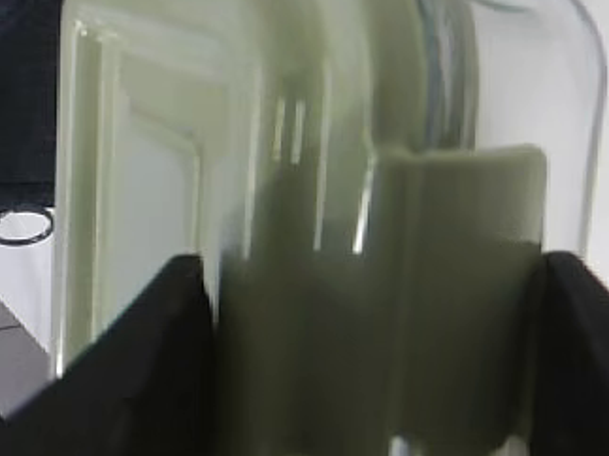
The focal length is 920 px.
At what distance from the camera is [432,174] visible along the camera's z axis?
0.323 ft

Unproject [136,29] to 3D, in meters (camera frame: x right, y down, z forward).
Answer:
(-0.024, -0.029, 0.135)

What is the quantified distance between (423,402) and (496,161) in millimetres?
28

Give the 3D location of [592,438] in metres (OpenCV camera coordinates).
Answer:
(0.028, 0.020, 0.092)

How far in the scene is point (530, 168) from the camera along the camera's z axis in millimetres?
106

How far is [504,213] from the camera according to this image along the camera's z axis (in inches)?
4.10

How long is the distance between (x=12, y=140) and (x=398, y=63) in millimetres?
326

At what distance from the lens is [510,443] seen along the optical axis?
4.57 inches

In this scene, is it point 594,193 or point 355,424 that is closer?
point 355,424

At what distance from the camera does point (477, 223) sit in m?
0.102

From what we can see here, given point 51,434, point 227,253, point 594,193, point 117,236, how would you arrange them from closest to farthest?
1. point 51,434
2. point 227,253
3. point 117,236
4. point 594,193

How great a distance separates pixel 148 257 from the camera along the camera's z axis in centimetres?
14.4

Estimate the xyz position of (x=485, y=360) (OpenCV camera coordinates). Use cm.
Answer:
(2.1, 1.5, 10.8)

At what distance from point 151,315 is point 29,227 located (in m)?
0.579

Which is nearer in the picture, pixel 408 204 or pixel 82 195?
pixel 408 204

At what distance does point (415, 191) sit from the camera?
0.098 metres

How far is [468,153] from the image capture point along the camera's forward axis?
102mm

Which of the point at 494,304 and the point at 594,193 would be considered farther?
the point at 594,193

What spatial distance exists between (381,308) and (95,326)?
0.079 meters

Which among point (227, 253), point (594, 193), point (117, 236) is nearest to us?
point (227, 253)

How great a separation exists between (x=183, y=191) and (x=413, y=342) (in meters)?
0.043

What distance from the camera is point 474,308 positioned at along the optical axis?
0.345 ft

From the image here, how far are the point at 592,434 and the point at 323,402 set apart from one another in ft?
0.103
